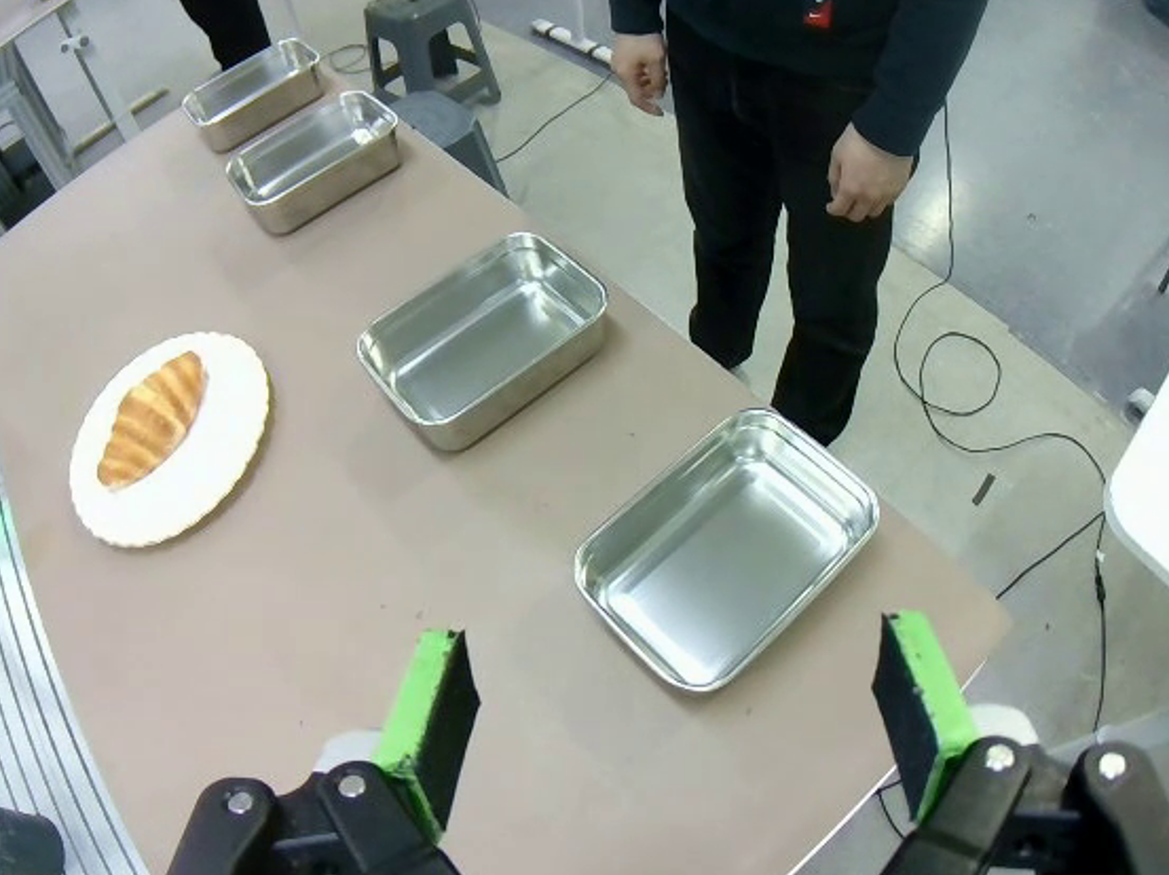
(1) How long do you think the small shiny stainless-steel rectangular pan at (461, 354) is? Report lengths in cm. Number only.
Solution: 19.1
